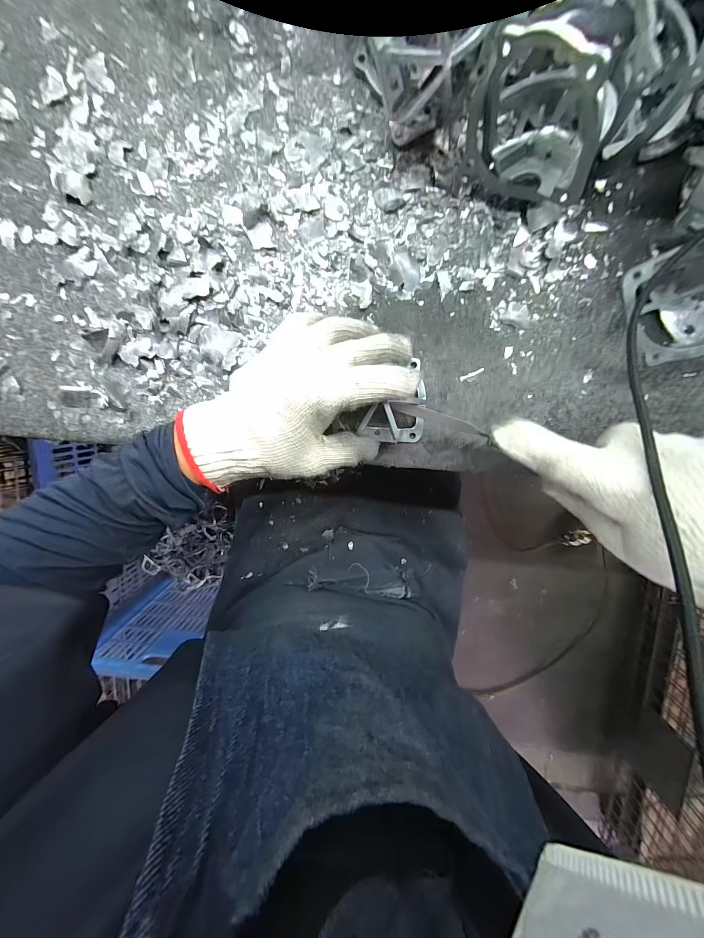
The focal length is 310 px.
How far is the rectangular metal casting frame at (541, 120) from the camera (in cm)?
20.3
